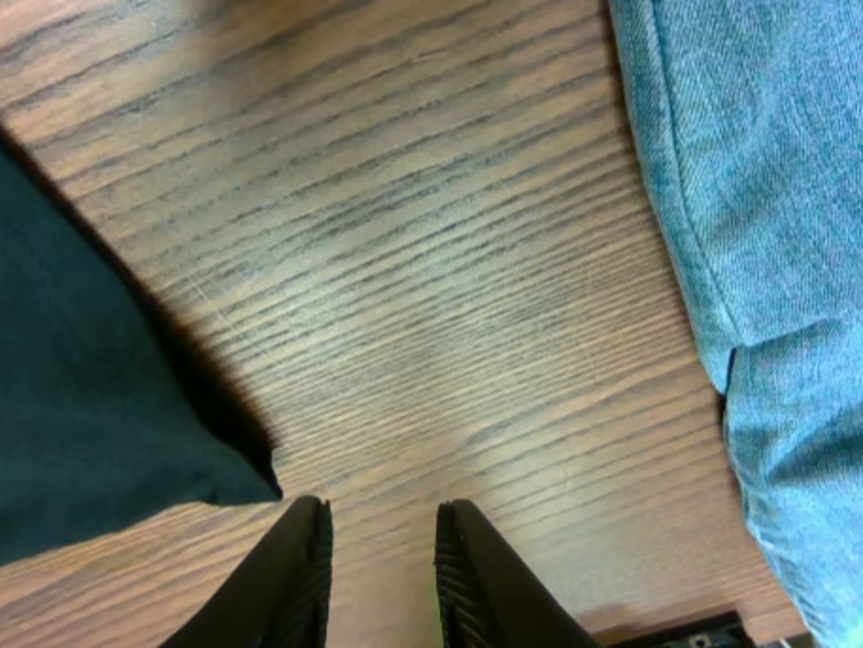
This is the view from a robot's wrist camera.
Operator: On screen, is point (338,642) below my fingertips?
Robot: yes
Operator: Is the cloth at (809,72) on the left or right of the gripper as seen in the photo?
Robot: right
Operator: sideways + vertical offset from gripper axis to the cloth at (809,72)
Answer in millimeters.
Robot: right by 85mm; up by 63mm
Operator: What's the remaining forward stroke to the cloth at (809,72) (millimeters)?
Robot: 58mm
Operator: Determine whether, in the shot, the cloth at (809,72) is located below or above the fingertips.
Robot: above
